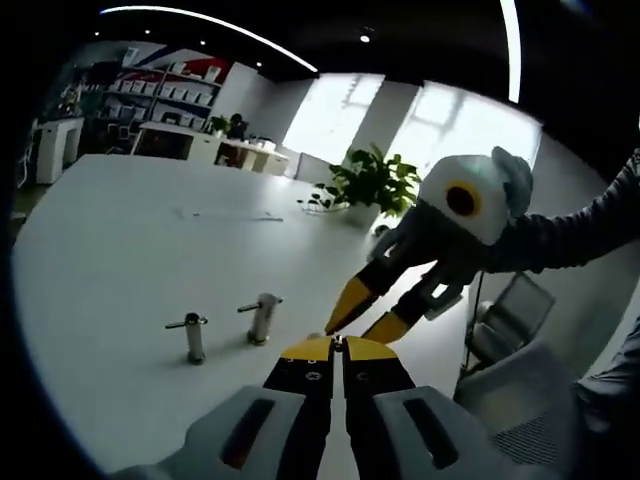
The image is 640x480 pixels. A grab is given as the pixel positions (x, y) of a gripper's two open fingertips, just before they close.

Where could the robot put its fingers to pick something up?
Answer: [[156, 344], [219, 335]]

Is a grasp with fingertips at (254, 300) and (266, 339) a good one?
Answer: Yes

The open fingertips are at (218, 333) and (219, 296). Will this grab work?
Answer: No

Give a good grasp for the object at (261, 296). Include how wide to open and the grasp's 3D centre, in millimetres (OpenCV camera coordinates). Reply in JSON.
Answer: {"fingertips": [[232, 309], [274, 336]], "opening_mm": 54, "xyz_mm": [-83, 82, 198]}

